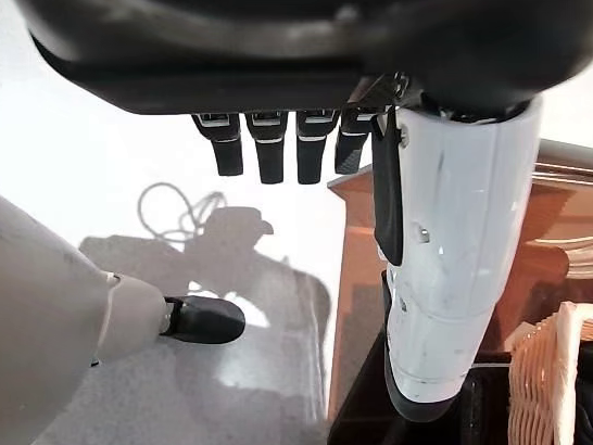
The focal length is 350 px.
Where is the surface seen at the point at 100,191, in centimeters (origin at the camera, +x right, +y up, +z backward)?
(-29.0, 4.6, -51.1)

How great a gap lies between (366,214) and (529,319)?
292 mm

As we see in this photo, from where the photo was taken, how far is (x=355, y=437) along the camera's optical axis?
447 millimetres

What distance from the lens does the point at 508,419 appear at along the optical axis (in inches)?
9.70

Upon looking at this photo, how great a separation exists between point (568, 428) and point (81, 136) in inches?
24.52

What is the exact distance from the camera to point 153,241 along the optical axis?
512mm

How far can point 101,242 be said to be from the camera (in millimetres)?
497

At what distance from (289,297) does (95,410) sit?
0.940ft

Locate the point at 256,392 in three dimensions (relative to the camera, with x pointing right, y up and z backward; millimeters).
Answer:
(-55, -233, -494)

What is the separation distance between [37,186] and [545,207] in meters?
0.688

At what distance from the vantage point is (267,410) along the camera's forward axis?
491 millimetres

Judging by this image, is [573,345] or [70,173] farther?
[70,173]

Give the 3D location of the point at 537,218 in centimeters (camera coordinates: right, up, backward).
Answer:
(30.6, 0.5, -45.5)

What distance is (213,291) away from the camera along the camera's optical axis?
51.3cm

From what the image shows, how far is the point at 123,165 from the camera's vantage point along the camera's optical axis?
52.6 centimetres

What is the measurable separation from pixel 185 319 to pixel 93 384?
0.476 ft

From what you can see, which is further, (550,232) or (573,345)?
(550,232)

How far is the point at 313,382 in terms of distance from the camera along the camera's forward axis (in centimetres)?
51.0

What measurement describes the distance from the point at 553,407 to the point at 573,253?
1.133 feet

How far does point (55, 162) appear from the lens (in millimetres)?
508

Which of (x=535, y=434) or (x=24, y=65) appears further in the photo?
(x=24, y=65)
